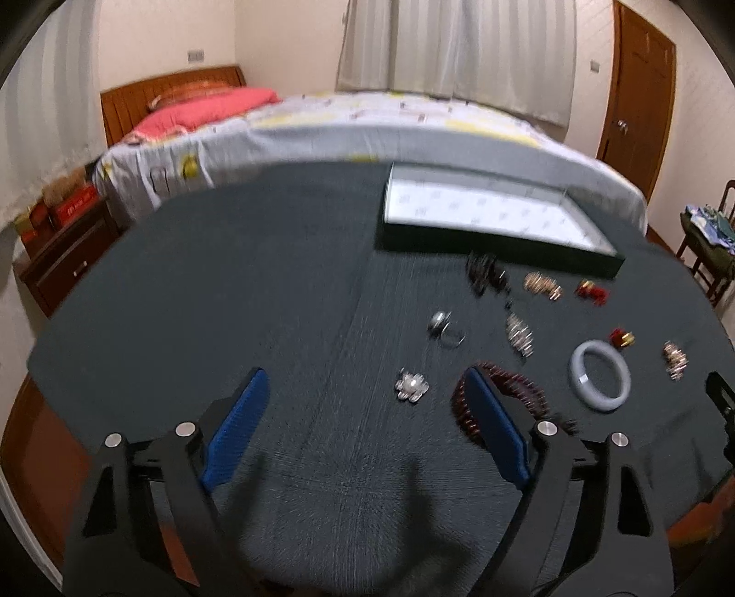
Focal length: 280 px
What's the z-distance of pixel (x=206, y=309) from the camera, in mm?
I'd say 235 mm.

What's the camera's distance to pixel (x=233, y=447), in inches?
Around 2.9 in.

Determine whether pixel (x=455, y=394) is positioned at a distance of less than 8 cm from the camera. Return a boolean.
false

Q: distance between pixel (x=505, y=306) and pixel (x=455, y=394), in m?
The distance is about 0.107 m.

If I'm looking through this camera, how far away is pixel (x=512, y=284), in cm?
Looks like 26.3 cm.

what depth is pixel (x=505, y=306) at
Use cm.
About 24.0 cm from the camera.

